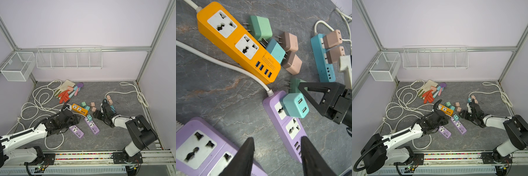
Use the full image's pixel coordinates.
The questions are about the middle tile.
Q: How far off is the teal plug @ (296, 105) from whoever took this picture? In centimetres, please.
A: ~17.3 cm
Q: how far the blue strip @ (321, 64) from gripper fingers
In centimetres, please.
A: ~31.2 cm
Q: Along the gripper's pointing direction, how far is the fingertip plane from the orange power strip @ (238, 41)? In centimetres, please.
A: ~13.0 cm
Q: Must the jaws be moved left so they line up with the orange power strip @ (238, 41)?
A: yes
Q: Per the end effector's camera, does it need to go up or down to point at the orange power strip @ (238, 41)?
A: up
